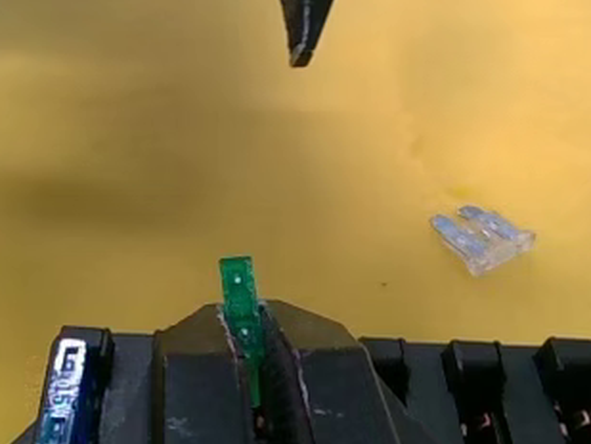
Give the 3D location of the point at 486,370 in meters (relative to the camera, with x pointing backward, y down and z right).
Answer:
(-0.127, 0.024, 0.030)

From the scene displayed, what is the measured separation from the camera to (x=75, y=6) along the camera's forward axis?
246 mm

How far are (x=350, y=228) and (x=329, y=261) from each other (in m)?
0.013

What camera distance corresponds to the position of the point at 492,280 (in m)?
0.180

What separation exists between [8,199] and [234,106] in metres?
0.069

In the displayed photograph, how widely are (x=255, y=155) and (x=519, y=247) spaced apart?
0.223 ft

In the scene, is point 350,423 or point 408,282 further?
point 408,282

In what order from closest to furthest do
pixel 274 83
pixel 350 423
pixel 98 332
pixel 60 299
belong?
pixel 350 423
pixel 98 332
pixel 60 299
pixel 274 83

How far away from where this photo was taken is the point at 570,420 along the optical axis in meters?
0.130

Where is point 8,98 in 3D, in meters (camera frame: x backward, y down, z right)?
(-0.208, -0.035, -0.081)

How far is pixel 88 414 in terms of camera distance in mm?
111

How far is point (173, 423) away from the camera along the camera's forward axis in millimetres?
68

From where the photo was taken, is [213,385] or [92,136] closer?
[213,385]

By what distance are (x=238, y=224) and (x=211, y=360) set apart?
0.106 metres

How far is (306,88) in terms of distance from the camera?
0.224 m

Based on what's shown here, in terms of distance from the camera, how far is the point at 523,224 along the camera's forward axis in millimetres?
195

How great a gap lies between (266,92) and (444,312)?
0.281ft

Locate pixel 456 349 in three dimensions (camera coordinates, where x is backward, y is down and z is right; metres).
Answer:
(-0.128, 0.021, 0.026)

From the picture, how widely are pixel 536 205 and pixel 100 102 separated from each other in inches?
4.66

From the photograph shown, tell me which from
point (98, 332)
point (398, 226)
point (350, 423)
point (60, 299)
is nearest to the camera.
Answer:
point (350, 423)

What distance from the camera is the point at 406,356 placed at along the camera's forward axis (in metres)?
0.129

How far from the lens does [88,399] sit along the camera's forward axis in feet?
0.367
